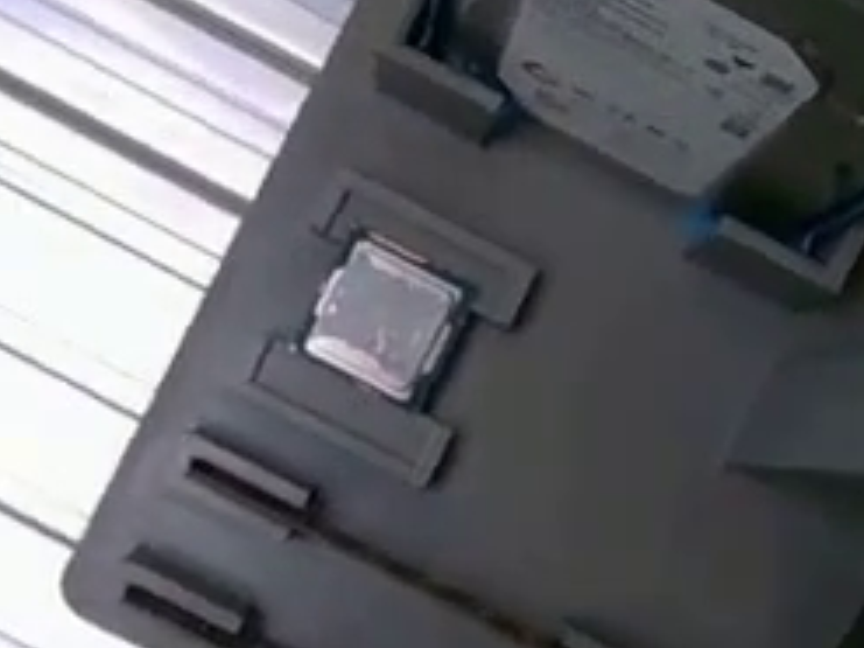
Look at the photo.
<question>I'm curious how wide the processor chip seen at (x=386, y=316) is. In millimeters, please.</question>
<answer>36 mm</answer>
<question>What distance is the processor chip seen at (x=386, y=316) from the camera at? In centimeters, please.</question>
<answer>35.2 cm</answer>
